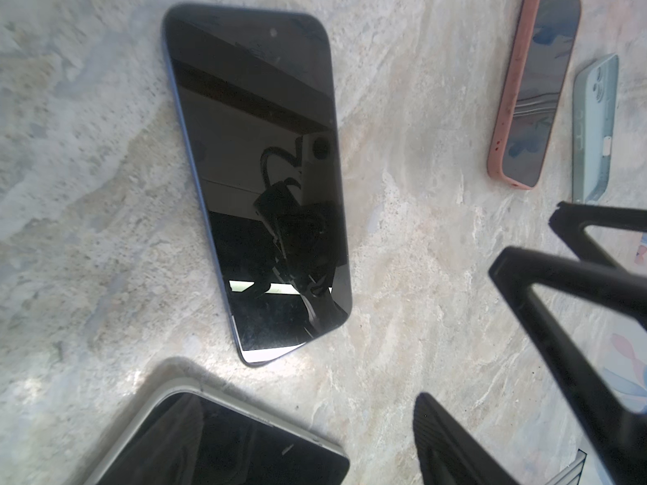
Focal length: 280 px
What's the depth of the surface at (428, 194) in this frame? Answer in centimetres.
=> I'd estimate 20.1cm.
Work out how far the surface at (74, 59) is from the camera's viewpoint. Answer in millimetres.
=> 90mm, roughly.
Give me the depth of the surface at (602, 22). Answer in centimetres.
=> It's about 30.8cm away.
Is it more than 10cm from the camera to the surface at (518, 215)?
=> yes
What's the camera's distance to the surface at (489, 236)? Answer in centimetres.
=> I'd say 25.7cm.
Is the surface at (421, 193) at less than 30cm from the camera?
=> yes
